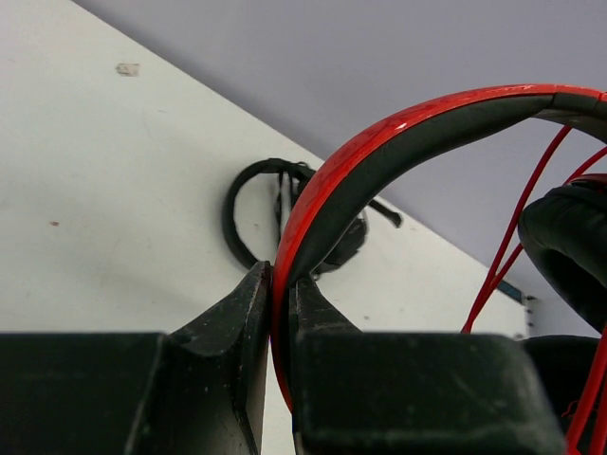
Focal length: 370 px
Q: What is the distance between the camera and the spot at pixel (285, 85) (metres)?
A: 0.522 metres
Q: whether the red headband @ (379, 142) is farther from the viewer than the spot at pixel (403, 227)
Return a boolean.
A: false
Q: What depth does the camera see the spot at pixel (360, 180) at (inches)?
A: 4.4 inches
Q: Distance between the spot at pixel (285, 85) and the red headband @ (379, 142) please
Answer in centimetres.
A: 45.1 centimetres
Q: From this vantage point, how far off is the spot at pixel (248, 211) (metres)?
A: 0.501 metres
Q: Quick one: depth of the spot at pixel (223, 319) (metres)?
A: 0.087 metres
